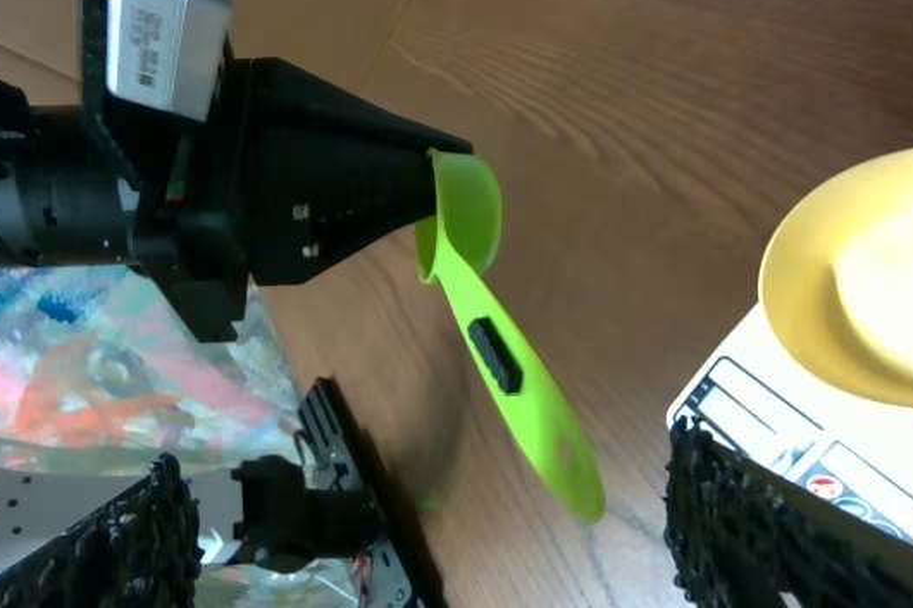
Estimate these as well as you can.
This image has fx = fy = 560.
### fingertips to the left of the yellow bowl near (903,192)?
Yes.

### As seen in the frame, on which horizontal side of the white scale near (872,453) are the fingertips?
Left.

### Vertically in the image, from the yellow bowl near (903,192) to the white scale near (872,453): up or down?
Down.

